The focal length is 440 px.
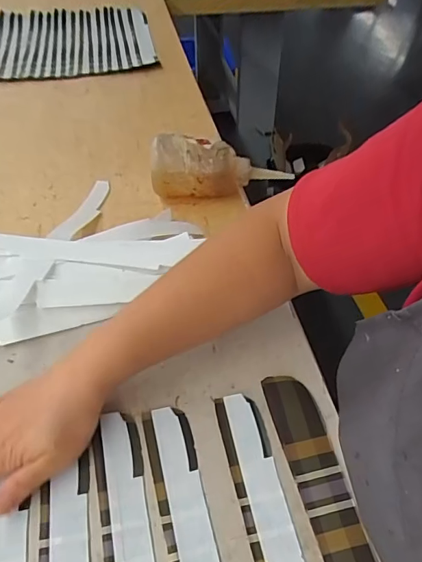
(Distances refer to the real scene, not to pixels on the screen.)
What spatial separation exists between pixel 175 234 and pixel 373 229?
0.253 meters

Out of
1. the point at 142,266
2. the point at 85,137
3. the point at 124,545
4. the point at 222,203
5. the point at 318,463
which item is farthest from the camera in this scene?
the point at 85,137

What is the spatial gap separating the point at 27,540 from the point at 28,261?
258 millimetres

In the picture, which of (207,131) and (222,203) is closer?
(222,203)

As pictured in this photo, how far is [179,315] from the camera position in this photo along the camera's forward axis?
342 mm

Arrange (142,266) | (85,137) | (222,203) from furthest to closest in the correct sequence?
1. (85,137)
2. (222,203)
3. (142,266)

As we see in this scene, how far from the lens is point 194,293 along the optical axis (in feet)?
1.138

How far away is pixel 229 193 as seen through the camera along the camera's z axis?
542 millimetres

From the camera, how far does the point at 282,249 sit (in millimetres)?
355

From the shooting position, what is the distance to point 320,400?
13.83 inches

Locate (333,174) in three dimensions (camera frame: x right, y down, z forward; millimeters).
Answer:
(84, -69, 313)

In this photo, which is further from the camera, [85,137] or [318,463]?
[85,137]

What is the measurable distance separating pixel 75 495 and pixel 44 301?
186 millimetres

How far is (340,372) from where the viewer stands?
0.323 m

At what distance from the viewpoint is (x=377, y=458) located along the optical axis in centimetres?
21.4

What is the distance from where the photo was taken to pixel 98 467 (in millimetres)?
321

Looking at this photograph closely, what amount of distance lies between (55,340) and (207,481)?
0.199 metres

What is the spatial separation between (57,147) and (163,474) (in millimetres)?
508

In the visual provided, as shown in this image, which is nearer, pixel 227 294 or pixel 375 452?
pixel 375 452

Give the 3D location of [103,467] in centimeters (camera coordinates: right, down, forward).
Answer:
(-8.4, 14.6, 32.1)

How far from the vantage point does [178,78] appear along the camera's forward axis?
2.472ft

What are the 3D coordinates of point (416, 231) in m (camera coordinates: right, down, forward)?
(0.113, -0.025, 0.244)

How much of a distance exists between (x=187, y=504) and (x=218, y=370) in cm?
12.0
